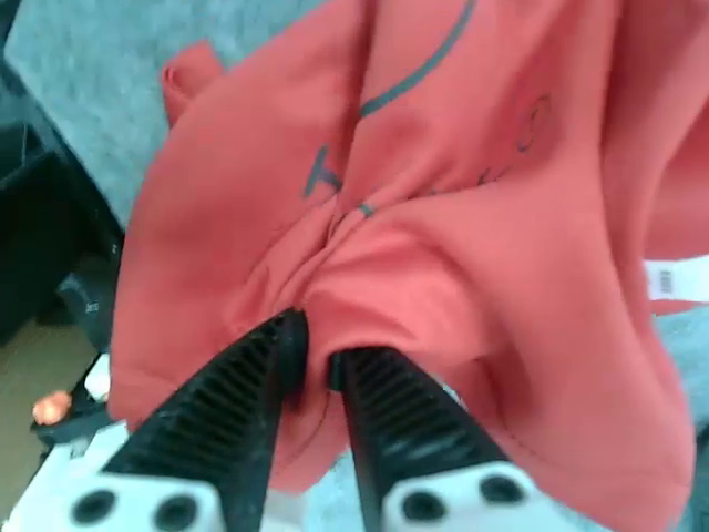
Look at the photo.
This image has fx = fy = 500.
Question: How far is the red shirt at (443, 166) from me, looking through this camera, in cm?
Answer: That's 13.2cm.

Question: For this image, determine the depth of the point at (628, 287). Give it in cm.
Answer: Somewhere near 14.2cm.

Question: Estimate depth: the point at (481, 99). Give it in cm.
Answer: Maybe 12.5cm.

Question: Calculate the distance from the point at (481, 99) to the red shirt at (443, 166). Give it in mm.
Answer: Straight line: 19mm.

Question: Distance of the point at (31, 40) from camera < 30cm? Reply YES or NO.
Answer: YES

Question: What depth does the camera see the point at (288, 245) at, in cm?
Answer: Approximately 14.6cm.

